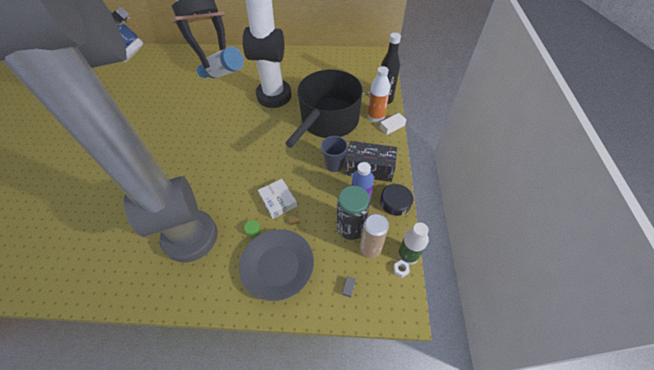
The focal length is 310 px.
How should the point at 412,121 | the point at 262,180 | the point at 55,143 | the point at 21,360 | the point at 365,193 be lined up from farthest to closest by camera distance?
the point at 412,121
the point at 21,360
the point at 55,143
the point at 262,180
the point at 365,193

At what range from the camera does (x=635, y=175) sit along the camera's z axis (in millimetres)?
1701

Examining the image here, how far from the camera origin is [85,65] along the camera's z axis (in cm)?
42.2

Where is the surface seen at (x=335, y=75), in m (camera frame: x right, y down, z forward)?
(0.027, -0.361, 1.026)

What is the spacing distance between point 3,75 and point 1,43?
129.4 centimetres

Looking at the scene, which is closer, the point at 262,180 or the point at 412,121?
the point at 262,180

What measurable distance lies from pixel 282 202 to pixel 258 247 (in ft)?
0.431

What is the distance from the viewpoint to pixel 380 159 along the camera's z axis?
85.1 centimetres

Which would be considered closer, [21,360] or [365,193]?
[365,193]

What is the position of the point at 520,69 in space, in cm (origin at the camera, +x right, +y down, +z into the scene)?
(58.6, -34.9, 94.5)

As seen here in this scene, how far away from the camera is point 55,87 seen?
0.399 m

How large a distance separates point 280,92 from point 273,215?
46.9cm

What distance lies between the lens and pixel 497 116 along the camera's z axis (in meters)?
1.077

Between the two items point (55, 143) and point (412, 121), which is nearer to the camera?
point (55, 143)

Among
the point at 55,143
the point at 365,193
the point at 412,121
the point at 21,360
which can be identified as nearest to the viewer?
the point at 365,193

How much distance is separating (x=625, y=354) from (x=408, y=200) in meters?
1.201

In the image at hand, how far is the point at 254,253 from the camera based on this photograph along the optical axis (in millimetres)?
765

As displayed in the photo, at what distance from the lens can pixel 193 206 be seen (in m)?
0.687

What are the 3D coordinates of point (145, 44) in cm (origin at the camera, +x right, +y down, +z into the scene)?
(-77.1, -59.8, 132.7)

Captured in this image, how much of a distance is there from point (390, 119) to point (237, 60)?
0.532m

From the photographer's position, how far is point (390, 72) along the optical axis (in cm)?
97.7

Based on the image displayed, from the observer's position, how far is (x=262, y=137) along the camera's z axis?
1.003 metres

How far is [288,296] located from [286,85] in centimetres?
72.4
